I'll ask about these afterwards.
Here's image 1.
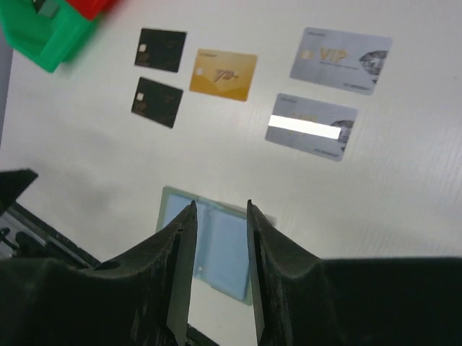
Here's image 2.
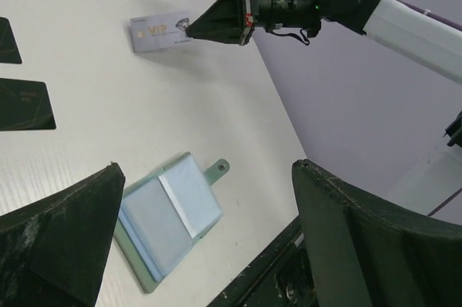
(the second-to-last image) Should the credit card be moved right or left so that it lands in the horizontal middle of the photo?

left

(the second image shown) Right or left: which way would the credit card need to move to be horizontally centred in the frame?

right

